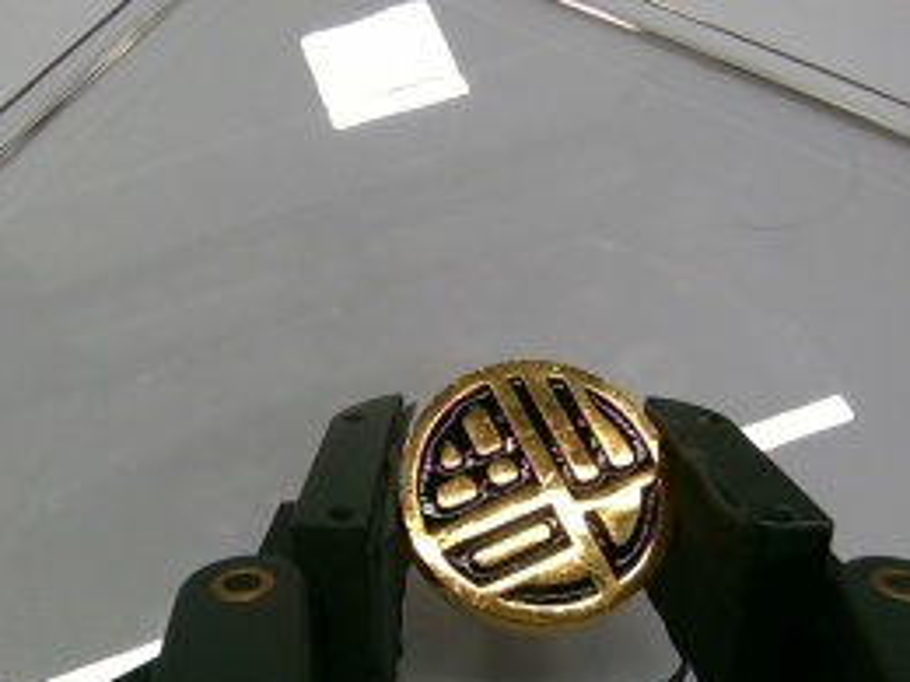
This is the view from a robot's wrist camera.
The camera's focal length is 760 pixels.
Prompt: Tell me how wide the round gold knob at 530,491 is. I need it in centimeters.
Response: 2.8 centimeters

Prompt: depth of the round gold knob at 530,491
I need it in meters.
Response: 0.078 meters

